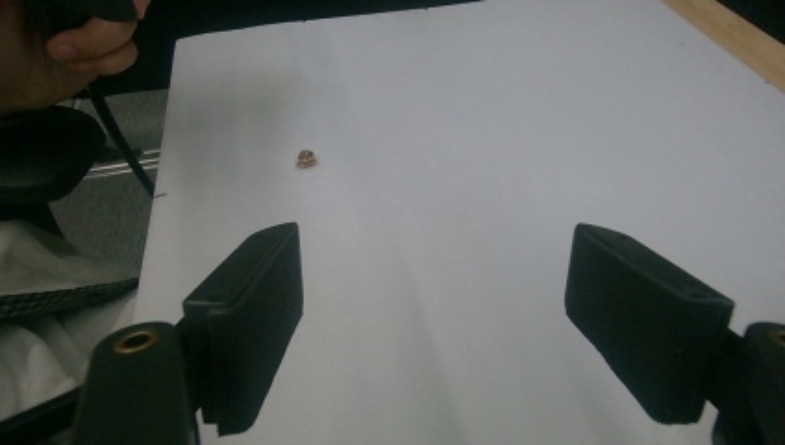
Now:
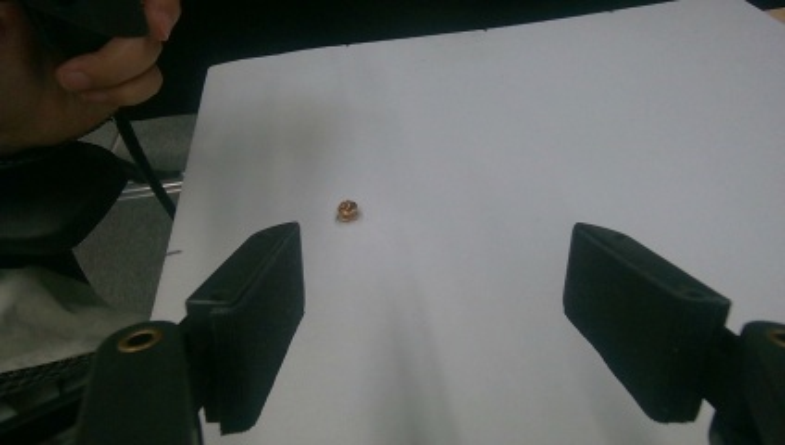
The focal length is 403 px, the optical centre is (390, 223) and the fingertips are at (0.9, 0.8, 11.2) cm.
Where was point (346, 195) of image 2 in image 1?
[304, 146]
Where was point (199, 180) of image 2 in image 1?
[175, 141]
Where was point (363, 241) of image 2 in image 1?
[323, 187]
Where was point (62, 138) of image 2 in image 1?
[47, 102]
